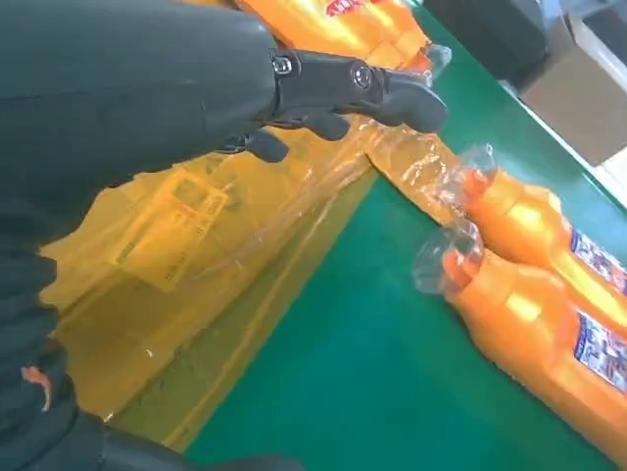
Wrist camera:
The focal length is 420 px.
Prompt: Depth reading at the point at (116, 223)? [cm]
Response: About 22.4 cm.

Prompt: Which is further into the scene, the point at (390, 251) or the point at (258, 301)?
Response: The point at (390, 251).

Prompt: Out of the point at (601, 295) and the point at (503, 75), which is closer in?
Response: The point at (601, 295).

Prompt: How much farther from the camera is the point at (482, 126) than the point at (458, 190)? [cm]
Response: About 18.9 cm.

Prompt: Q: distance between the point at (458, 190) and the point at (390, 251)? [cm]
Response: About 9.1 cm.

